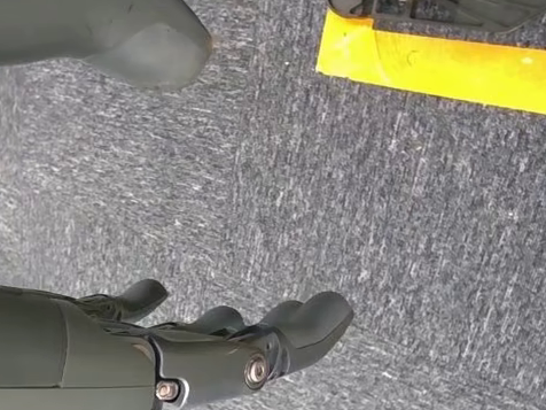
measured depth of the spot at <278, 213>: 0.552m
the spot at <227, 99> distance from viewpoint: 0.568m
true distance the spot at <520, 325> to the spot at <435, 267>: 0.083m
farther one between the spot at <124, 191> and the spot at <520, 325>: The spot at <124, 191>
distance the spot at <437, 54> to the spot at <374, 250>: 0.187m
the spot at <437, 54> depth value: 0.474m
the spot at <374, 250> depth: 0.512m
